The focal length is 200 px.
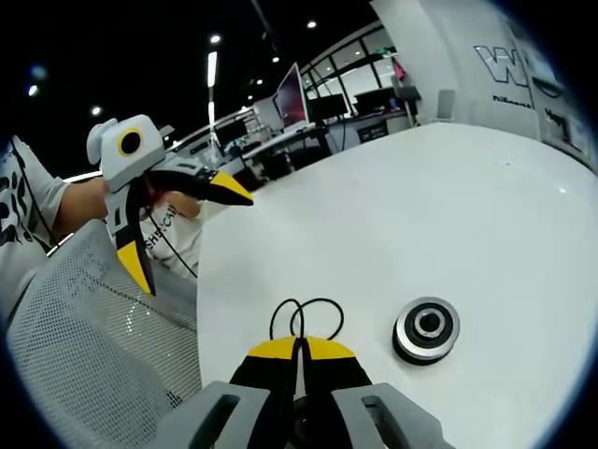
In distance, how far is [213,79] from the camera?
7.246ft

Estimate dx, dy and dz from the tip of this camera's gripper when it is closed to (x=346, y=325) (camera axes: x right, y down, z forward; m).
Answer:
(0.029, 0.001, 0.006)

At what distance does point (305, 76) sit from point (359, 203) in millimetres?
4590

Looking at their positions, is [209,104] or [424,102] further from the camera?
[209,104]

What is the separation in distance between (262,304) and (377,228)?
0.484ft

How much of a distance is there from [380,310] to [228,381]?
0.130m

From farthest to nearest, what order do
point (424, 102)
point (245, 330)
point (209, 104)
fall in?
point (209, 104) → point (424, 102) → point (245, 330)

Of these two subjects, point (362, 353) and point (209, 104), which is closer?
point (362, 353)

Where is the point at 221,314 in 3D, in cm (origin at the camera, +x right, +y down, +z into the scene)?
(-8.1, 7.8, 18.3)

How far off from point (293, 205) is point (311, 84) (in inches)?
173.66

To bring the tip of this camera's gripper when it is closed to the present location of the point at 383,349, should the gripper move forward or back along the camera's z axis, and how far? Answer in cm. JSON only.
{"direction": "back", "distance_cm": 1.9}

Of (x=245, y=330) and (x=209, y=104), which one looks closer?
(x=245, y=330)

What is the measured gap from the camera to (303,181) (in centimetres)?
44.7

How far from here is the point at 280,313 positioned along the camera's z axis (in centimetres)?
16.2

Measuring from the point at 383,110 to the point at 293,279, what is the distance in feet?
7.529

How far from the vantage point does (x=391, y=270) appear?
157 mm

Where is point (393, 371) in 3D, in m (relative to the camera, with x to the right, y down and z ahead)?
(0.056, 0.080, 0.091)

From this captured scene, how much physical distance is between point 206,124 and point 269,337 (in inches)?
197.25

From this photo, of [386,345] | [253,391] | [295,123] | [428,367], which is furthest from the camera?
[295,123]

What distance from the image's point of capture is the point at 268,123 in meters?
3.938

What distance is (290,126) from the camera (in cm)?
71.2

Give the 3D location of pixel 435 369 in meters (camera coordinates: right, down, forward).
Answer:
(0.081, 0.078, 0.079)

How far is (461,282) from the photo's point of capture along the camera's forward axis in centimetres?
11.7

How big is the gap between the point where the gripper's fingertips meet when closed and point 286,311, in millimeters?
40

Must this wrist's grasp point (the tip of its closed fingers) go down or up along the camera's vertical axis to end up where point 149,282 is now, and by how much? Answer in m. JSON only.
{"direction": "up", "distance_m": 0.031}

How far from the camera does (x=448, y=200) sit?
0.665ft

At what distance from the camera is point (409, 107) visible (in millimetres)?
1593
